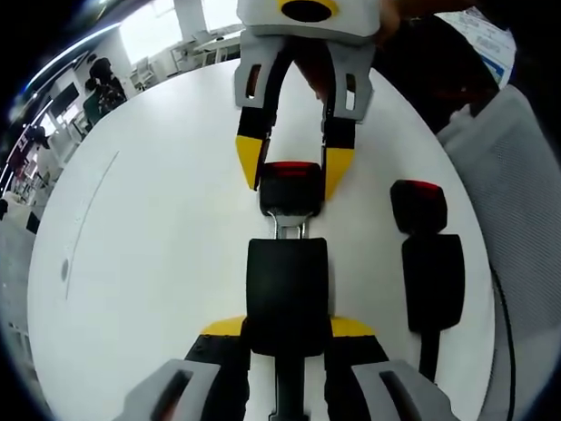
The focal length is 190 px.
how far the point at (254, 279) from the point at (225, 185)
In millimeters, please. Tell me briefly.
From the point at (254, 279) to the point at (225, 185) it is 109 mm.
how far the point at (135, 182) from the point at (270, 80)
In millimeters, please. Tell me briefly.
From the point at (135, 182) to the point at (270, 80) it is 217 mm.
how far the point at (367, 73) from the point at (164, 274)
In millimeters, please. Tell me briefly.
From the point at (367, 73) to the point at (164, 274) it is 229 mm.
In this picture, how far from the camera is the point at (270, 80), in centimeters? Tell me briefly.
In camera coordinates, the point at (270, 80) has a depth of 11.4 cm.
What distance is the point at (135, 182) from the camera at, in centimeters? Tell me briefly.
The point at (135, 182) has a depth from the camera of 20.7 cm.
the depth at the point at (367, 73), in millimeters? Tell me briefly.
The z-distance from the camera to the point at (367, 73) is 100 mm.
